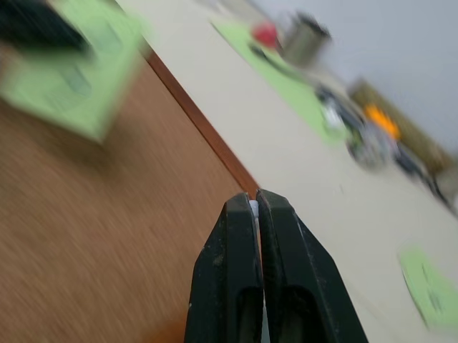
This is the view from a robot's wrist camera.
the red pushpin at (262,32) physical width: 47 millimetres
camera proximity the green note at (72,89) vs the red pushpin at (262,32): the green note
